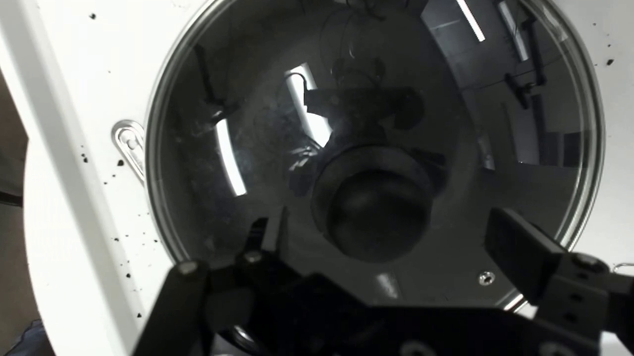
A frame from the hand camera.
the surface at column 43, row 39 depth (from camera): 314 mm
depth of the surface at column 582, row 251: 342 mm
the surface at column 616, row 190 vs the surface at column 18, row 310 nearer: the surface at column 616, row 190
the surface at column 96, row 158 distance from viewpoint: 347 mm
d(the surface at column 96, row 158, the surface at column 43, row 39): 109 mm
measured depth of the surface at column 150, row 277: 387 mm
Euclidean distance the surface at column 582, row 251 to the surface at column 18, row 310: 1845 mm
depth of the surface at column 53, row 317: 406 mm
